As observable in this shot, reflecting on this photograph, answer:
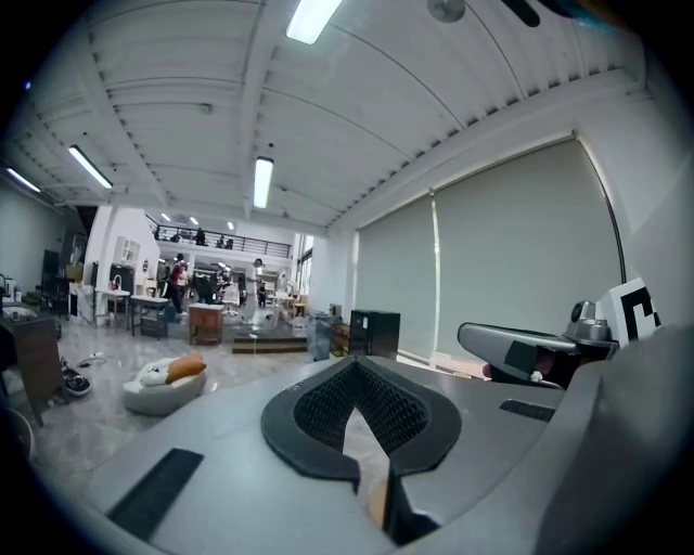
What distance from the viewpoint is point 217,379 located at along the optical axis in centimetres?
144.5

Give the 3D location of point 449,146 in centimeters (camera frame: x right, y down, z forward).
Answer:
(101.8, -136.4, 131.1)

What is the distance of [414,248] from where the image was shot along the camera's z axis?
2.03 metres

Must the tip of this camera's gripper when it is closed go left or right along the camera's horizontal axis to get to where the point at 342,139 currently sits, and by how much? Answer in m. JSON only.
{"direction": "left", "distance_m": 0.125}

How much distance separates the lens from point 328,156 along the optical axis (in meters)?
1.75

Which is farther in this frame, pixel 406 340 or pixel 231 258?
pixel 231 258

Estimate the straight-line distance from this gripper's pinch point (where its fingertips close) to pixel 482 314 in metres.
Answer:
1.66

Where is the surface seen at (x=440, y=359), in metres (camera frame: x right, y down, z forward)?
(0.967, 0.919, 1.566)

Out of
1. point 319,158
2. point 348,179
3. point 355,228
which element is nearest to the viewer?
point 319,158

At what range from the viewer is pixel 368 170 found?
2.00 m

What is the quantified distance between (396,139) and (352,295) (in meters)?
2.54

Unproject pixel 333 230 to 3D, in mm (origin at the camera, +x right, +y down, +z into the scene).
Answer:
(-456, -1085, 3789)

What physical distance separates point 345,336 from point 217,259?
18.348 feet

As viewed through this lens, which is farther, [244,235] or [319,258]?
[244,235]

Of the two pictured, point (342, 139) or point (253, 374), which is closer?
point (342, 139)

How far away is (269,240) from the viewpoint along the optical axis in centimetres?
532.3

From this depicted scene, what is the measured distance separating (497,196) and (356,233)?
2471mm

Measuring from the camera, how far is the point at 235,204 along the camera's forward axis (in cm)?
271.1

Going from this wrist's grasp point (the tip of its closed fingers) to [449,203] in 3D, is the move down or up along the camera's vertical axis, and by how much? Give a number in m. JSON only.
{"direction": "up", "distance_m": 0.886}

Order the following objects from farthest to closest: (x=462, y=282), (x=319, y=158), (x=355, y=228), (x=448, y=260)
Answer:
(x=355, y=228), (x=319, y=158), (x=448, y=260), (x=462, y=282)

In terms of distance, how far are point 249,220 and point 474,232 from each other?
3.81 metres

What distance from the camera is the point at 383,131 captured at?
136.5 centimetres

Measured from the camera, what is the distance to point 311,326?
2895mm

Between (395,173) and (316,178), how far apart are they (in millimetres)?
1135

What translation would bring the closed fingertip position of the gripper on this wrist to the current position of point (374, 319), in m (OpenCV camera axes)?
(0.194, 0.347, 1.369)

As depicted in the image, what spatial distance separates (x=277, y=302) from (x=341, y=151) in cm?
410.0

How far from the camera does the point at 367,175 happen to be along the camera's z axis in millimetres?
2097
